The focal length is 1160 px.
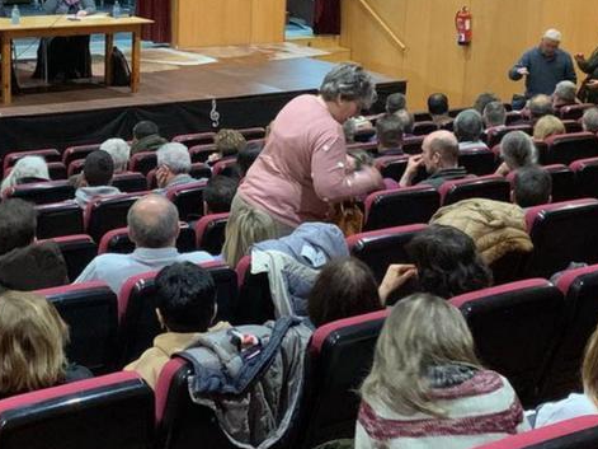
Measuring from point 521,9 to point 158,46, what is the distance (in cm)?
406

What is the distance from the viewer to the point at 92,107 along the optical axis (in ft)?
30.7

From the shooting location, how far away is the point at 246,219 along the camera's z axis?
4.36m

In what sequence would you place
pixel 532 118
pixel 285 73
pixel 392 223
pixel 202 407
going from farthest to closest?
1. pixel 285 73
2. pixel 532 118
3. pixel 392 223
4. pixel 202 407

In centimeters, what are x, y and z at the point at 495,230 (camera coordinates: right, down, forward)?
(67, 2, 405)

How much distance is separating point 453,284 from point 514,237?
0.64m

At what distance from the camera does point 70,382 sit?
2.82m

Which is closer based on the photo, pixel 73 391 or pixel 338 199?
pixel 73 391

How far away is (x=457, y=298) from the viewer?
10.6ft

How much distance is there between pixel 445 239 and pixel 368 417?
1074 mm

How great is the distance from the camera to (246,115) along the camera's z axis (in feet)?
33.6

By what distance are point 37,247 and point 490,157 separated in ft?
10.8

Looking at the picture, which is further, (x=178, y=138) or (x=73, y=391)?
(x=178, y=138)

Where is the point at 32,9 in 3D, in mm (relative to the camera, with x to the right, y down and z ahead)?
(-3520, -2837, 15080)

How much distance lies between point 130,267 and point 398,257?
985 millimetres

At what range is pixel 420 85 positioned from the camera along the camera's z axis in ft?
46.6

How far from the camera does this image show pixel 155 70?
11.5 metres

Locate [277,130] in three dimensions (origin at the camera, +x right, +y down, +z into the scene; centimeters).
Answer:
(-8, -36, 443)

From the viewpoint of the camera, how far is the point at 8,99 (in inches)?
364

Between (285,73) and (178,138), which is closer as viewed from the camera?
(178,138)

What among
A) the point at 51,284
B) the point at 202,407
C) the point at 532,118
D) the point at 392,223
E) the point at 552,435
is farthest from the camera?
the point at 532,118

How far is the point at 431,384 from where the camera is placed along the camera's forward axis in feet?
8.11

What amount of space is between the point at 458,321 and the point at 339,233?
1.34 m
